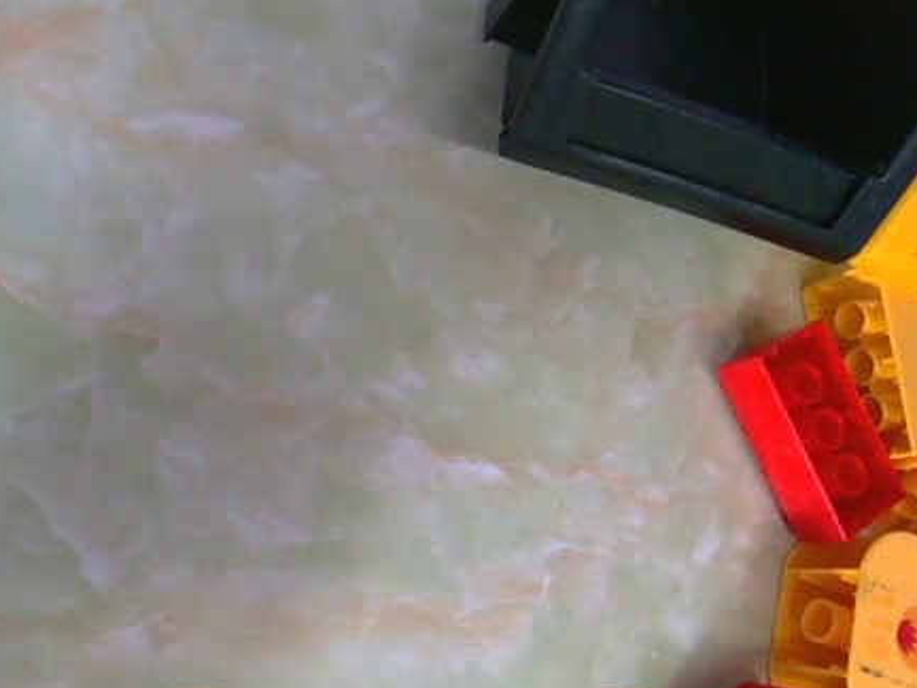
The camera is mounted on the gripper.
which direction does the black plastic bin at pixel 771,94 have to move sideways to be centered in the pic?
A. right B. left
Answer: B
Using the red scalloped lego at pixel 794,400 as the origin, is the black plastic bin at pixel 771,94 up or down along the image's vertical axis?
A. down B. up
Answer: B
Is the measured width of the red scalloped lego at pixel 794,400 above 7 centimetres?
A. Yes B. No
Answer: B
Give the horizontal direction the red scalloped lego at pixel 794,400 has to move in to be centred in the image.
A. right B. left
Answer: B
